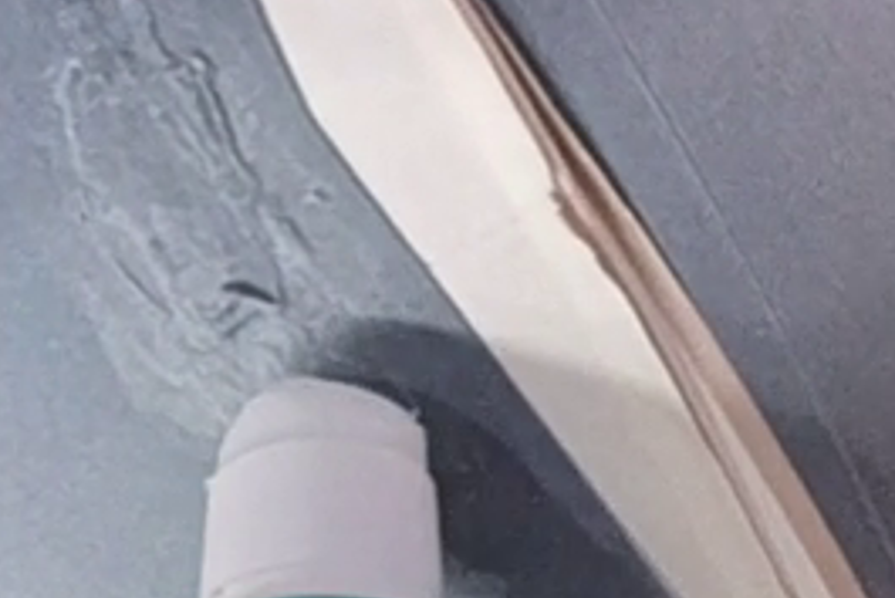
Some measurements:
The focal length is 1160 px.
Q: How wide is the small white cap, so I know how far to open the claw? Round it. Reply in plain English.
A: The small white cap is roughly 2 cm across.
